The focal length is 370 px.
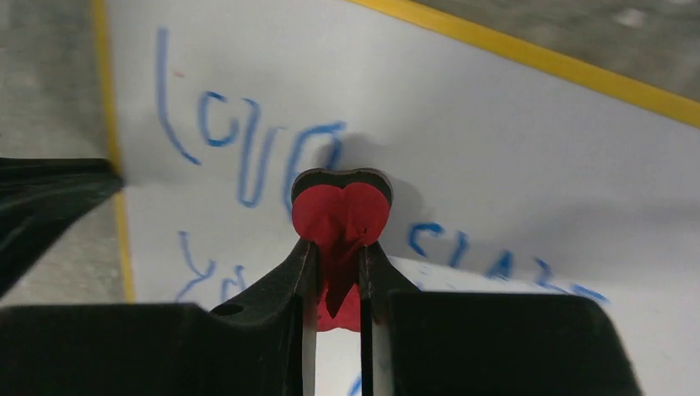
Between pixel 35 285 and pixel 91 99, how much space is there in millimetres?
216

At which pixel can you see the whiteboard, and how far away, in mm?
[518, 157], 116 mm

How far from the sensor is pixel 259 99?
0.463ft

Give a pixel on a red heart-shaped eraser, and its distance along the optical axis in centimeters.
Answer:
(341, 211), 12.8 centimeters

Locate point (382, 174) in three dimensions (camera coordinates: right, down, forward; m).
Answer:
(0.012, -0.009, 0.136)

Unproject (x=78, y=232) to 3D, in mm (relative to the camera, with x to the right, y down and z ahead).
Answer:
(-177, 23, 241)

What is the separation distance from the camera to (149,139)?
0.575 feet

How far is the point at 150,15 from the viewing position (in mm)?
143

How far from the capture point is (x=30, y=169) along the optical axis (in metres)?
0.159

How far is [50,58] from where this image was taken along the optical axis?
17.6cm

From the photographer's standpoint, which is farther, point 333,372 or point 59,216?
point 333,372

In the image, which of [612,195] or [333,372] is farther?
[333,372]

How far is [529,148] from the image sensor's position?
11.3 cm

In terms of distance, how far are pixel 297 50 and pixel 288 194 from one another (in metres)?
0.059

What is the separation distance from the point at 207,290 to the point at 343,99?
0.478 ft

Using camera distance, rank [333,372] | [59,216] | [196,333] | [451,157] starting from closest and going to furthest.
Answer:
[196,333] → [451,157] → [59,216] → [333,372]

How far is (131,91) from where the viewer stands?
0.166m

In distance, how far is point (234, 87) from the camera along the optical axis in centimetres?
14.3

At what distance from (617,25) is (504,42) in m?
0.028
